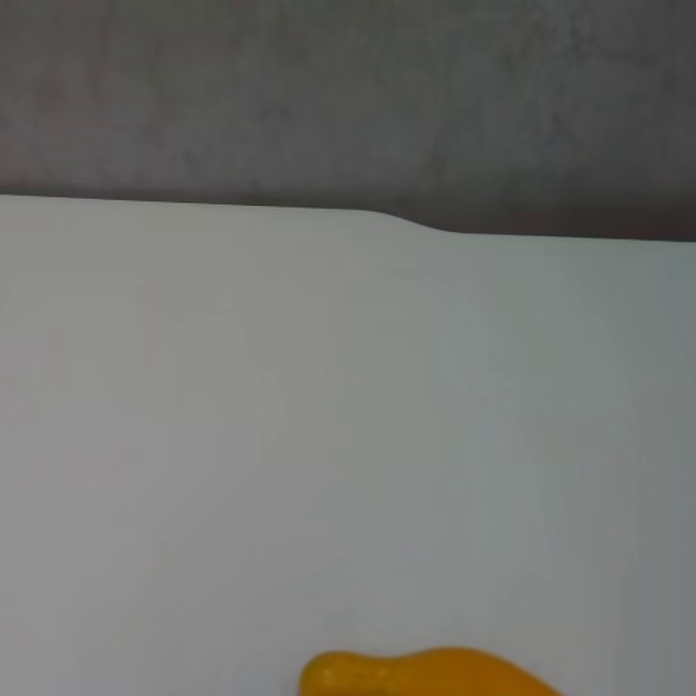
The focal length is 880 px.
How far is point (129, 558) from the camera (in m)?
0.320
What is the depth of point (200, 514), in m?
0.339
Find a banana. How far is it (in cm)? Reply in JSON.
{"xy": [427, 676], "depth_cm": 26.8}
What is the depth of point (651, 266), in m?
0.510
